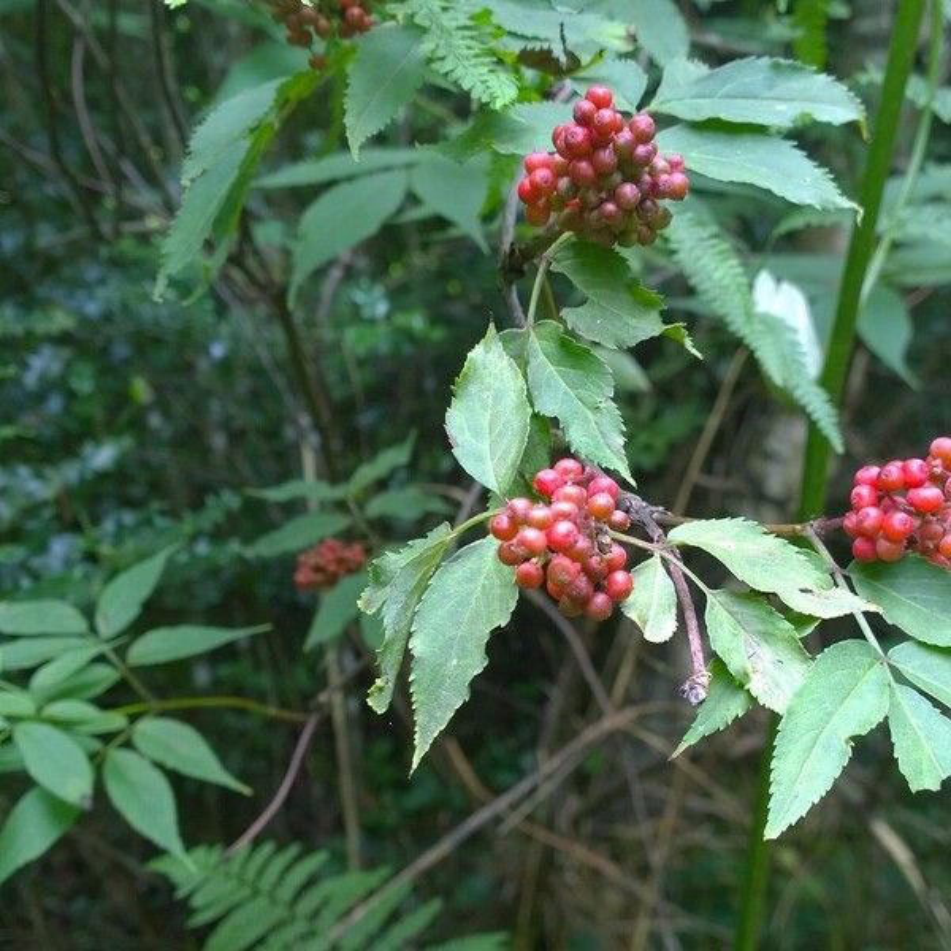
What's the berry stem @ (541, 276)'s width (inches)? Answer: I'd put it at 0.1 inches.
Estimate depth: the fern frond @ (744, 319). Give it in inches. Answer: I'd say 27.2 inches.
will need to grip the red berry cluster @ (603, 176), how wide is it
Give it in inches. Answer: 2.1 inches, roughly.
